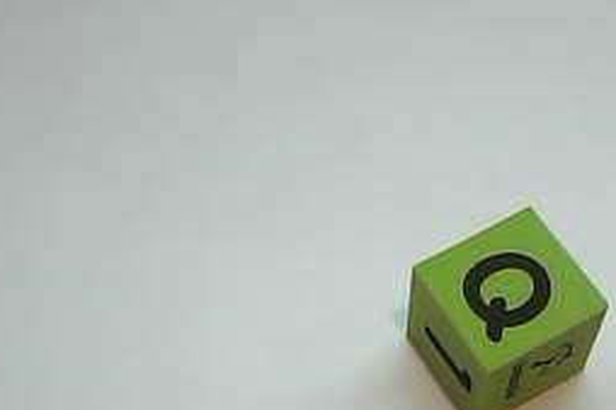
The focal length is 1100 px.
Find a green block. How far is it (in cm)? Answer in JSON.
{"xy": [508, 314], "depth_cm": 38.9}
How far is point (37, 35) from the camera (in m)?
0.52
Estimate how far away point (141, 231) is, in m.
0.47
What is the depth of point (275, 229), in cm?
46.7
